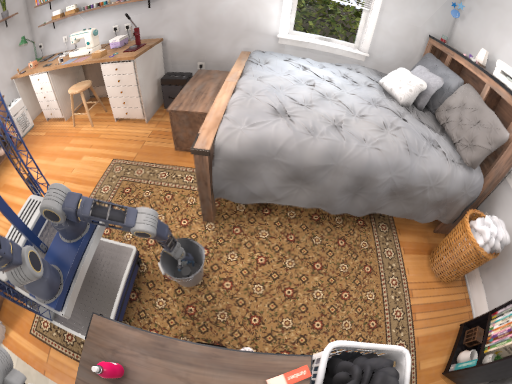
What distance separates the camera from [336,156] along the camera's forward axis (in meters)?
1.176

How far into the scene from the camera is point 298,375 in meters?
0.475

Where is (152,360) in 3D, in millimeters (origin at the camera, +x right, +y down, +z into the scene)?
(-258, 420, 467)

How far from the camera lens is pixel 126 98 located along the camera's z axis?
80.52 inches

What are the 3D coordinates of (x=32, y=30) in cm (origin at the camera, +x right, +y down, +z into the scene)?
(-307.9, -222.5, 177.6)

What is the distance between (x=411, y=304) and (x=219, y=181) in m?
1.486

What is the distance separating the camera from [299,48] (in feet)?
6.966

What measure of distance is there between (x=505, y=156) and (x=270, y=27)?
2.265 m

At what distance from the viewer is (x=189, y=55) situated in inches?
89.39

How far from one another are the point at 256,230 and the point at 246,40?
1.853 meters

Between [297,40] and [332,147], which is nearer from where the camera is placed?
[332,147]

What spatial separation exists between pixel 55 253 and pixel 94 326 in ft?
1.415

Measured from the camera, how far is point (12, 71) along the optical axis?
1.737 metres

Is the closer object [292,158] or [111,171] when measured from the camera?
[292,158]

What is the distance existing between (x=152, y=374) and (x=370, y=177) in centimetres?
126.5

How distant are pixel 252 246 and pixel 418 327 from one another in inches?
49.64

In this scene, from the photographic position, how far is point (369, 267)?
4.773ft

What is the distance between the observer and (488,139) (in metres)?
0.976

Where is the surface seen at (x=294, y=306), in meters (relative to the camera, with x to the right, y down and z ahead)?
(0.219, 0.652, 1.269)

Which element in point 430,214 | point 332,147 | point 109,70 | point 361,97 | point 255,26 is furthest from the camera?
point 255,26

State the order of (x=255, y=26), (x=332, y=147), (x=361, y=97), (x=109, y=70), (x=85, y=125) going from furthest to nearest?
(x=85, y=125) → (x=255, y=26) → (x=109, y=70) → (x=361, y=97) → (x=332, y=147)

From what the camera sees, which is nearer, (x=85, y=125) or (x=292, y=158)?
(x=292, y=158)

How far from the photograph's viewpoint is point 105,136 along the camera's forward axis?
2117 mm
